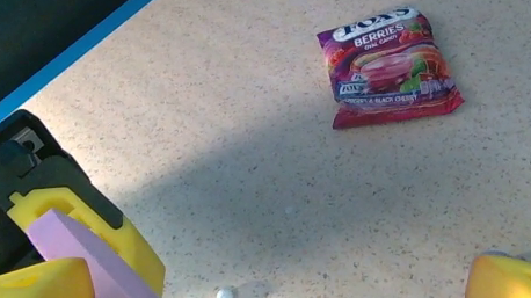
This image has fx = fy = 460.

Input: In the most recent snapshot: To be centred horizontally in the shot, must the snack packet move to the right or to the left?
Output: left
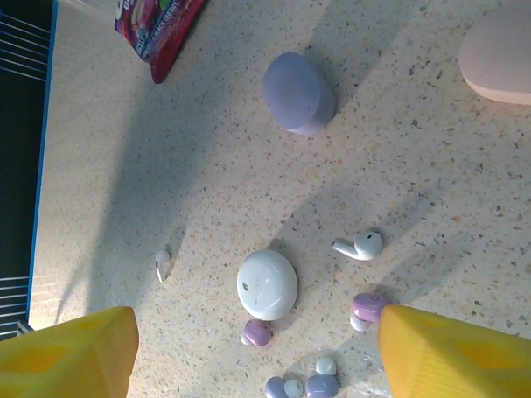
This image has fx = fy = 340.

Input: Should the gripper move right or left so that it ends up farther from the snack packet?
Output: right
